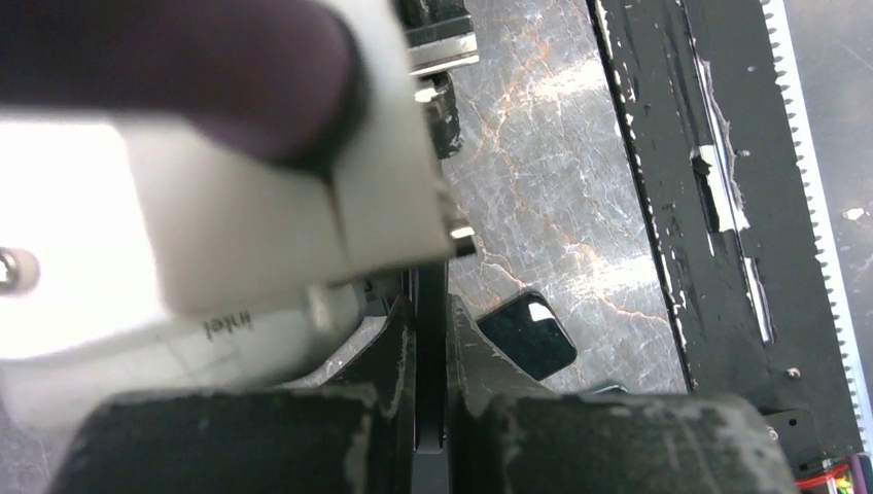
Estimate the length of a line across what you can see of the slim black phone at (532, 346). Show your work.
Physical size ≈ 7.2 cm
Edge pixels: (505, 303), (551, 374)
Apparent size = √((551 − 505)² + (374 − 303)²) = 85 px
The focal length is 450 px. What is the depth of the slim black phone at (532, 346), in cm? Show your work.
Distance = focal length × physical size ÷ apparent size = 450 × 7.2 ÷ 85 = 38.1 cm
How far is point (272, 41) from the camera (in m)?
0.041
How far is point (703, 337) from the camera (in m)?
0.367
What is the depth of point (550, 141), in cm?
36.2
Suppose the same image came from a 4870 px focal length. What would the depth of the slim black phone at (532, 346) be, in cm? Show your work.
Distance = focal length × physical size ÷ apparent size = 4870 × 7.2 ÷ 85 = 412.5 cm
